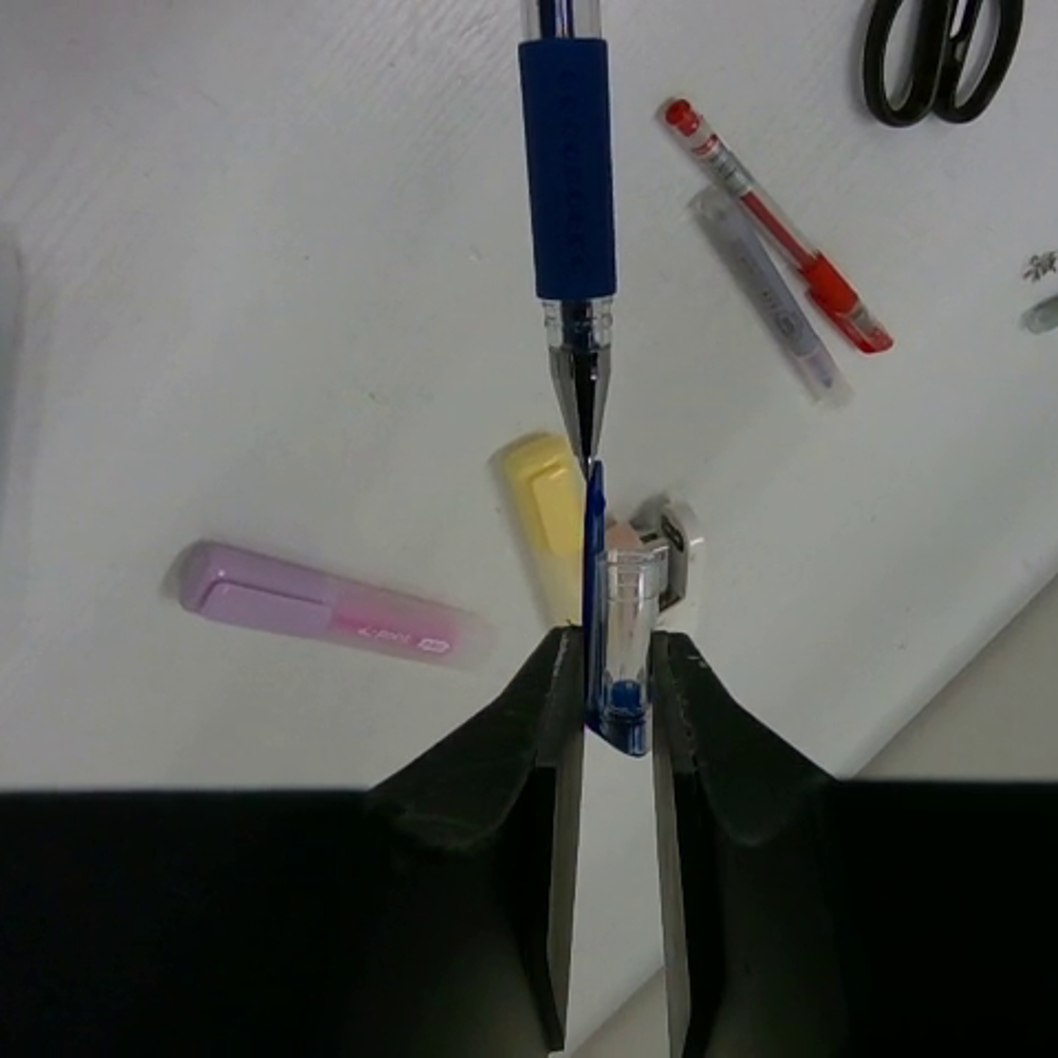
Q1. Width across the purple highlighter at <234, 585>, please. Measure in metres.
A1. 0.021 m wide.

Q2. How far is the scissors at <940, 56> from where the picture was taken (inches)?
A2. Somewhere near 11.3 in.

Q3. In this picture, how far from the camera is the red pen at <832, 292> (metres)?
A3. Somewhere near 0.327 m.

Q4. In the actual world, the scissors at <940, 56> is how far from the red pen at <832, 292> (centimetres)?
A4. Around 8.4 cm.

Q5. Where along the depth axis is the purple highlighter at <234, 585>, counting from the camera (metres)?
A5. The depth is 0.267 m.

